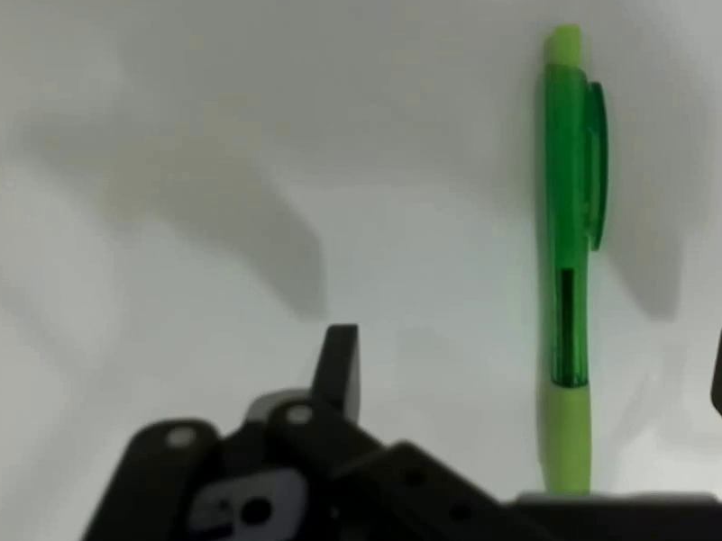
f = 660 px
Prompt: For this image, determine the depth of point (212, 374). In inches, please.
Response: 7.3

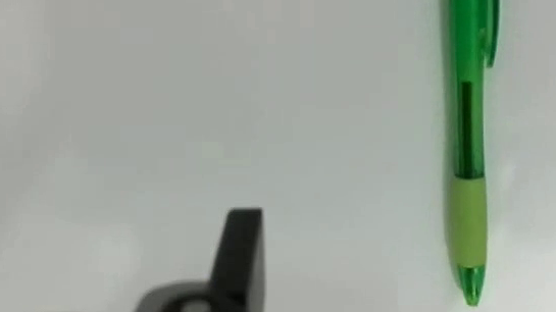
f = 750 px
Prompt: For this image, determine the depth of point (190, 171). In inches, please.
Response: 10.0

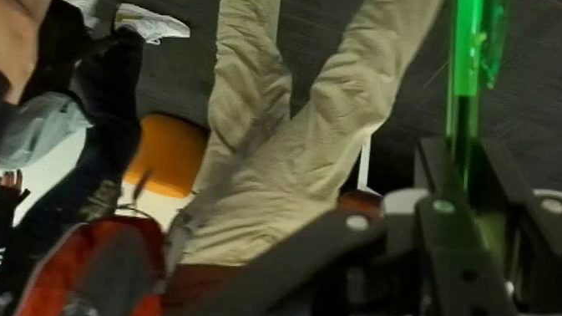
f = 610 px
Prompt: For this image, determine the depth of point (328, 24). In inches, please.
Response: 89.4

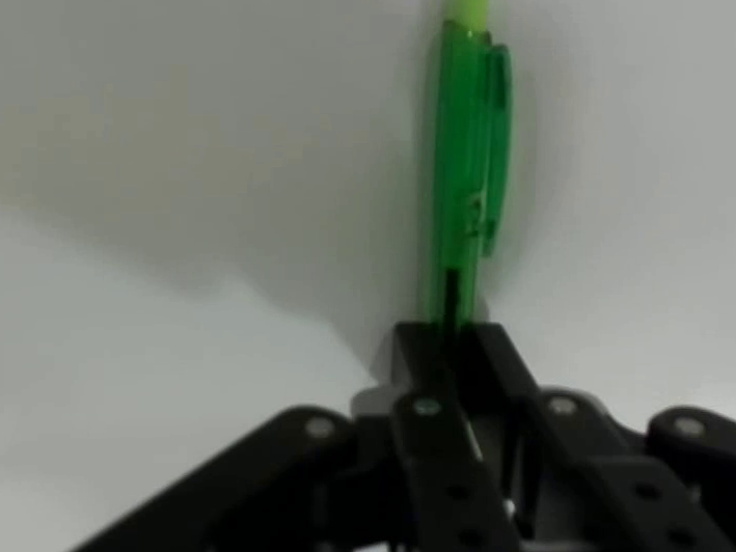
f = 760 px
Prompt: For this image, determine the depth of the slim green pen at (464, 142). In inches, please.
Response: 6.0

